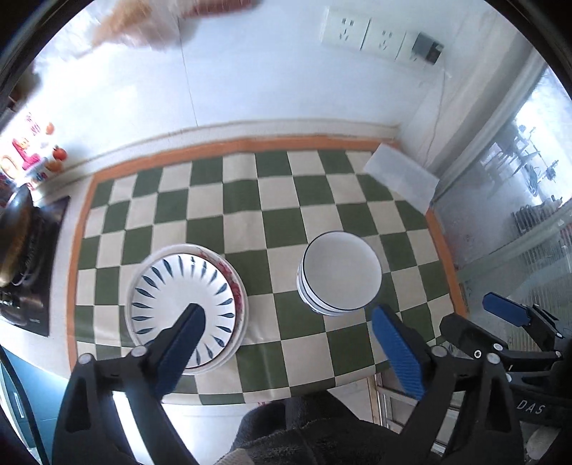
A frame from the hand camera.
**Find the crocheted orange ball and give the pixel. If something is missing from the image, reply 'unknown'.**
unknown

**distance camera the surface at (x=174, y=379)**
I'd estimate 0.072 m.

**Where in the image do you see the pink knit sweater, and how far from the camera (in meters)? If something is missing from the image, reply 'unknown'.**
unknown

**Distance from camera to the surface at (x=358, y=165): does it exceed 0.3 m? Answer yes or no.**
Yes.

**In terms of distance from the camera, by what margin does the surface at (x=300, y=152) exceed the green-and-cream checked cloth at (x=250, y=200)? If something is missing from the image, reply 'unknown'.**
My estimate is 0.064 m.

